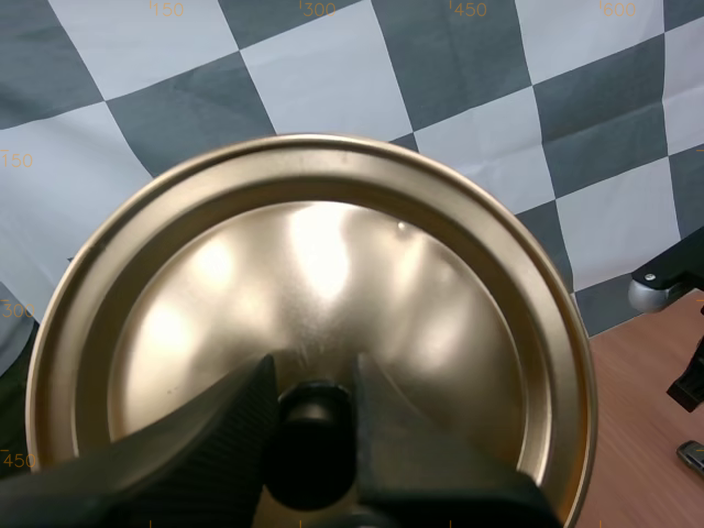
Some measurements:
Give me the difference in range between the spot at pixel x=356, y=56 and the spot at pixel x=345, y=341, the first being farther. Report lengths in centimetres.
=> Estimated 34.6 centimetres.
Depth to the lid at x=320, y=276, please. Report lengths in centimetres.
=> I'd say 14.7 centimetres.
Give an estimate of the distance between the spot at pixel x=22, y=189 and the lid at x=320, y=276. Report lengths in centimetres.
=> It comes to 51.1 centimetres.
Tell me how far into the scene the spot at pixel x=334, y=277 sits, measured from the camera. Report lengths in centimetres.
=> 14.7 centimetres.
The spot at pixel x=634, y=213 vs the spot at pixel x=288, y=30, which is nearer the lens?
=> The spot at pixel x=288, y=30 is the nearer one.
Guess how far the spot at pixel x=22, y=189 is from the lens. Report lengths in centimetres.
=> Around 48.4 centimetres.
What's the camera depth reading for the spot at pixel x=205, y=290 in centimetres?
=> It's 14.7 centimetres away.
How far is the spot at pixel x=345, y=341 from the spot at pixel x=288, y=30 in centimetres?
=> Roughly 44.1 centimetres in a straight line.
